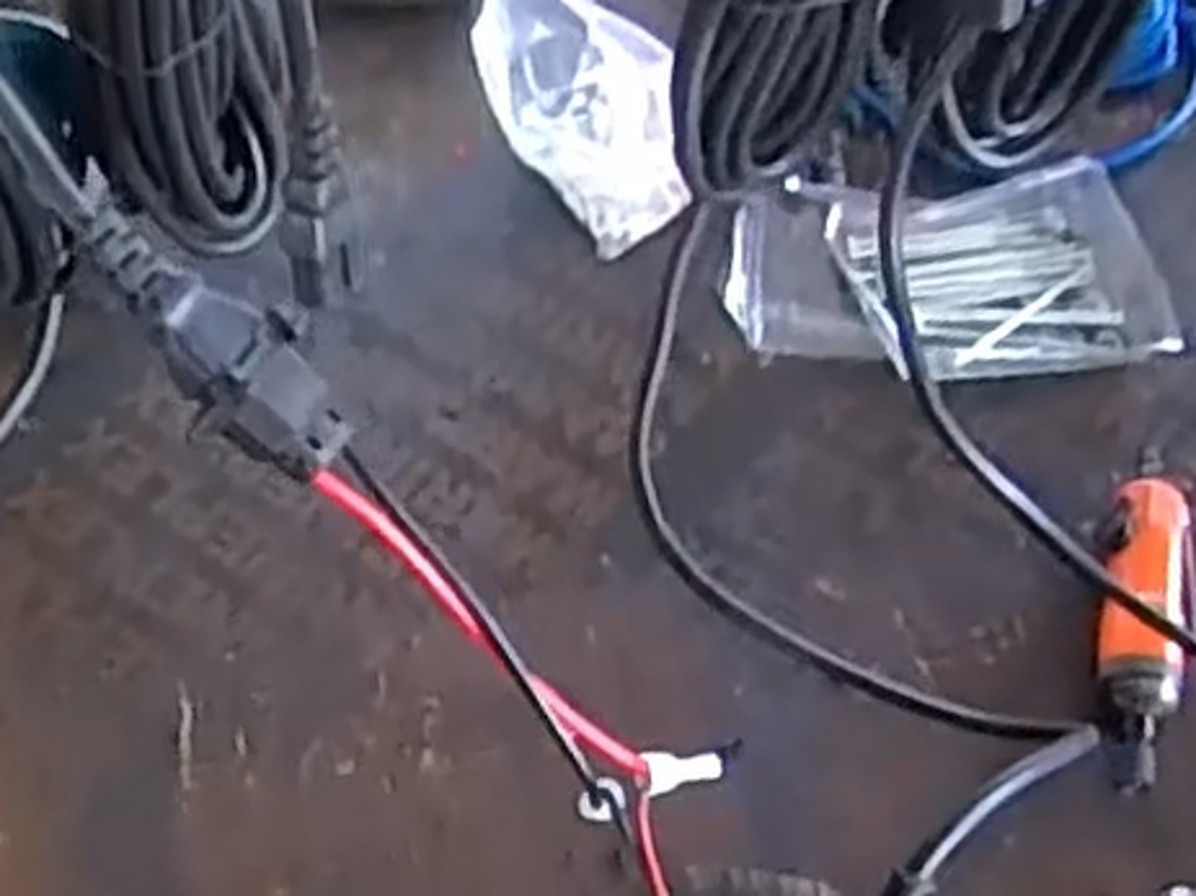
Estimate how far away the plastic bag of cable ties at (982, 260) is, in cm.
100.2
